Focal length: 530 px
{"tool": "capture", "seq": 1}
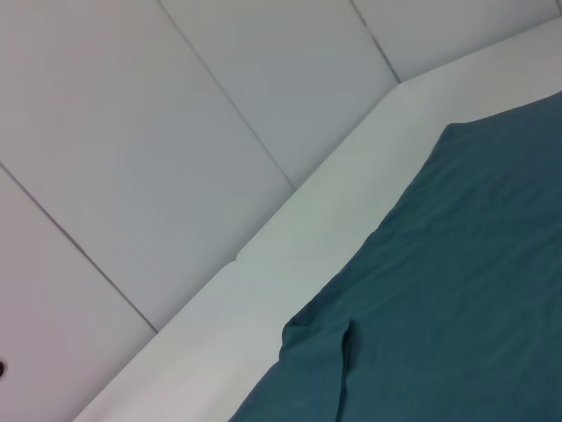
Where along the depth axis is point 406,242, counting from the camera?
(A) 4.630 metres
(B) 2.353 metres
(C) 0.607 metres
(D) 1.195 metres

C

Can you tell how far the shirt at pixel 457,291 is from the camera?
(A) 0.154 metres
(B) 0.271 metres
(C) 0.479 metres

C

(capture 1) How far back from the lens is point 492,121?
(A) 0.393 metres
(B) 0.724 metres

B

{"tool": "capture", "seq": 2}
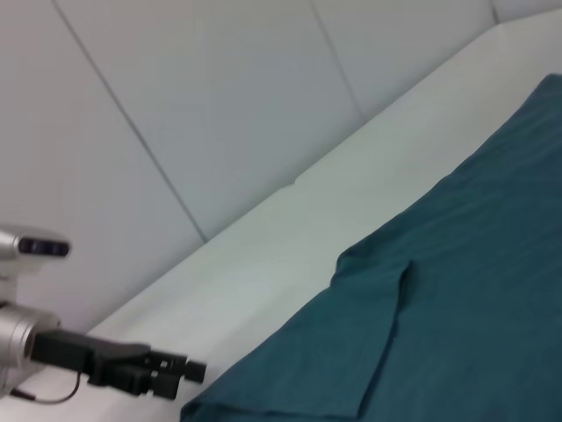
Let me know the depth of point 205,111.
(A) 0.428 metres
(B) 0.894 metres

B

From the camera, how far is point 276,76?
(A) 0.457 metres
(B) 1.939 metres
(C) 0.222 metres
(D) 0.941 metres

D

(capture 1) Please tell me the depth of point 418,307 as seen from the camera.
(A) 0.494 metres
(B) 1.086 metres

A

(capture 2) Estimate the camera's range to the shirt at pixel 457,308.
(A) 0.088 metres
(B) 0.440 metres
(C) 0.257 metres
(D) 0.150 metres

B

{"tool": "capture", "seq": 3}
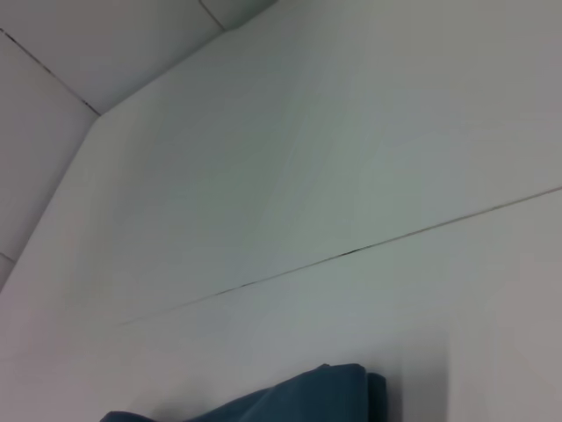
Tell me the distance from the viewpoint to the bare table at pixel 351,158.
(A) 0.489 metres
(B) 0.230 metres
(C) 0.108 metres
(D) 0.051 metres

A

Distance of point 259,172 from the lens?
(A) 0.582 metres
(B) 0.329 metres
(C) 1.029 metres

A

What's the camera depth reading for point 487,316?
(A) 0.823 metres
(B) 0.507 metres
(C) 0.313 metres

C

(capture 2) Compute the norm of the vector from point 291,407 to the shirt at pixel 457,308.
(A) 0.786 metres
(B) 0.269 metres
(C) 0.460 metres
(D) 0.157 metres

D

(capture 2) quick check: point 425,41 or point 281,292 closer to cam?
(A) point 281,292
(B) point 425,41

A

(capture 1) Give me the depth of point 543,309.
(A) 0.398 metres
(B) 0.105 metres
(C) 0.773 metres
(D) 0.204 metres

A

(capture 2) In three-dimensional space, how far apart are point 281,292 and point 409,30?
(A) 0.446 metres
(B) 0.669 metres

B

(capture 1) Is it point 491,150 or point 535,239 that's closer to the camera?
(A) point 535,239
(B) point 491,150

A

